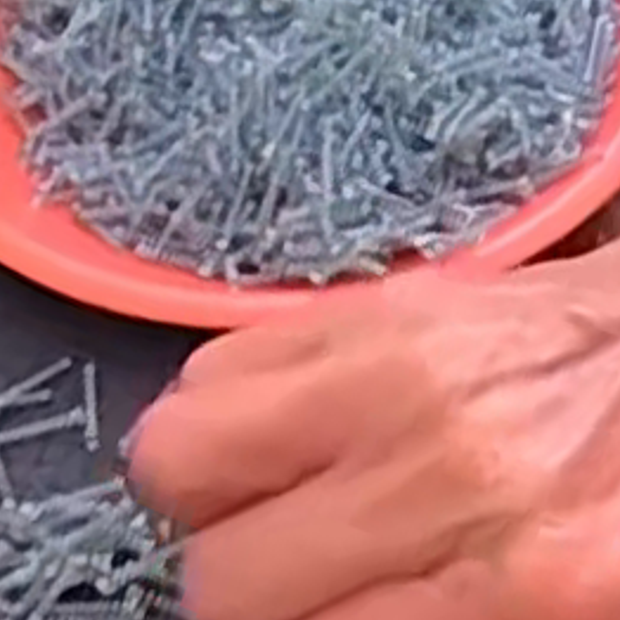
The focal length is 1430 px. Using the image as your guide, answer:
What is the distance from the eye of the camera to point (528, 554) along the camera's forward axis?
198 mm

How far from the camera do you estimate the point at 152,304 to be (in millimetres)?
303

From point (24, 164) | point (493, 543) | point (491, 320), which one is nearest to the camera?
point (493, 543)

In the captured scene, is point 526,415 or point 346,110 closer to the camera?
point 526,415

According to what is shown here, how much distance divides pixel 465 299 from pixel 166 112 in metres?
0.130

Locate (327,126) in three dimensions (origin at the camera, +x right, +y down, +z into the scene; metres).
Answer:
(0.004, -0.041, 0.315)

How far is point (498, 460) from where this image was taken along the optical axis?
203 mm

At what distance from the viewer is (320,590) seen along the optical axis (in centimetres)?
21.4

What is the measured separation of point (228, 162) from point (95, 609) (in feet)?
0.332

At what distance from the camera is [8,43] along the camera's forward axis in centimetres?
37.0

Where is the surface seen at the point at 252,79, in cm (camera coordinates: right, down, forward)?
(-1.3, -5.1, 31.5)

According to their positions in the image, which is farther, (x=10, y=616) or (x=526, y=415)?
(x=10, y=616)

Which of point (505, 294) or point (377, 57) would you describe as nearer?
point (505, 294)

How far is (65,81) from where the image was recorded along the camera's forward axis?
1.161 ft

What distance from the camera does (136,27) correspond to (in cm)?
34.7

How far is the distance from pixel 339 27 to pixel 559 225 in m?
0.069

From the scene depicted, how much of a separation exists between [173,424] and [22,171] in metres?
0.137

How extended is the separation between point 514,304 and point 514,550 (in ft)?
0.147

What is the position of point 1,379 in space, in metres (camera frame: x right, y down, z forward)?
(-0.065, 0.015, 0.310)

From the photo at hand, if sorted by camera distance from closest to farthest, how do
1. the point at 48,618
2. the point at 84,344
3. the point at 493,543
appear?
1. the point at 493,543
2. the point at 48,618
3. the point at 84,344

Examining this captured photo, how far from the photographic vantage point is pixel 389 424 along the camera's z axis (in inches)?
8.42

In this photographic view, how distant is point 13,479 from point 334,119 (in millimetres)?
102

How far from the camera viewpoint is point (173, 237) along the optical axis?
0.323 meters
